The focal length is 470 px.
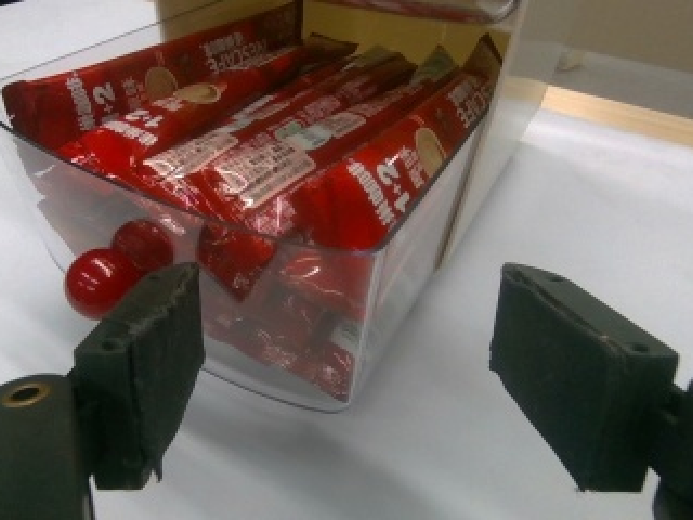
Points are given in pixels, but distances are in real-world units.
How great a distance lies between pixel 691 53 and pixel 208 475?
1607mm

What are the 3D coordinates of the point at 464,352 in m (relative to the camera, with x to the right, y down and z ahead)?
(0.042, 0.033, 0.174)

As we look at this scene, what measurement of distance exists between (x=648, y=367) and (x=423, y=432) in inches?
3.68

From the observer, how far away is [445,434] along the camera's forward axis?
0.151 m

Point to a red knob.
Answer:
[94, 282]

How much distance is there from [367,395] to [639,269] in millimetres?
138

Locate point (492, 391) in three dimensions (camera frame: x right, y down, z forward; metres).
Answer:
(0.049, 0.044, 0.164)

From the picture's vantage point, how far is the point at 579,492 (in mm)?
143

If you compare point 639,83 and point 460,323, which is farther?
point 639,83

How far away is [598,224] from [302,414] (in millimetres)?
172

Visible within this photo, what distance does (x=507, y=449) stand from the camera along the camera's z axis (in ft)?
0.491

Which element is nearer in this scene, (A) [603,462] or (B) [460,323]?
(A) [603,462]

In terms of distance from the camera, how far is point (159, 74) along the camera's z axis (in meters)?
0.173

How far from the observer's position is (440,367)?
168mm

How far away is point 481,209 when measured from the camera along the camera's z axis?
0.235 m

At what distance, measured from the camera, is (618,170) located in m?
0.271

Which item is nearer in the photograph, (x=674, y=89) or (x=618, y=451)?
(x=618, y=451)

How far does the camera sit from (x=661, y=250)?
22.5 centimetres
